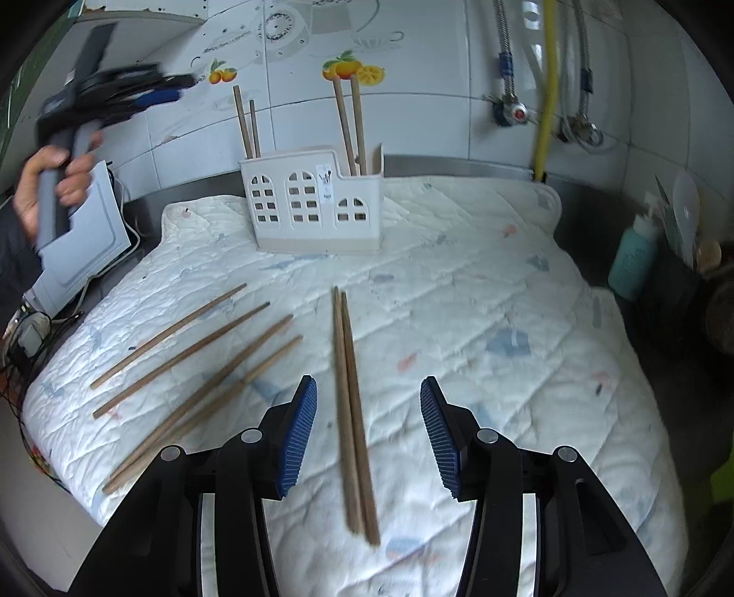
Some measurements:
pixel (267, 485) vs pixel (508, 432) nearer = pixel (267, 485)
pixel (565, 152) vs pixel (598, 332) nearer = pixel (598, 332)
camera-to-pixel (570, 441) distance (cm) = 14.9
